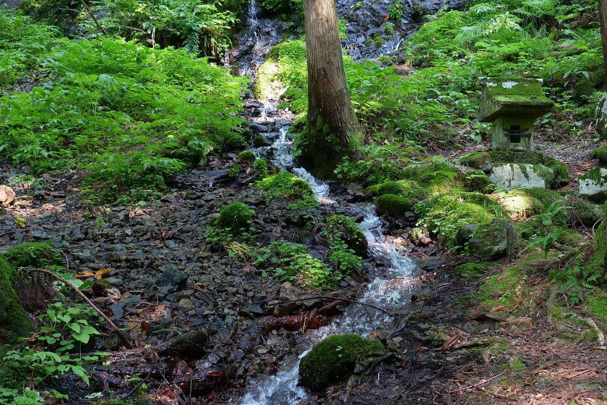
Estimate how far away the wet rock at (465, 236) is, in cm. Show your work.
Edges: (471, 223), (456, 245)
True size ≈ 34.4 cm
Size in pixels = √((471 − 456)² + (245 − 223)²) = 27 px
Focal length ≈ 400 px
Distance from the camera = focal length × true size ÷ size in pixels = 400 × 34.4 ÷ 27 = 509.6 cm
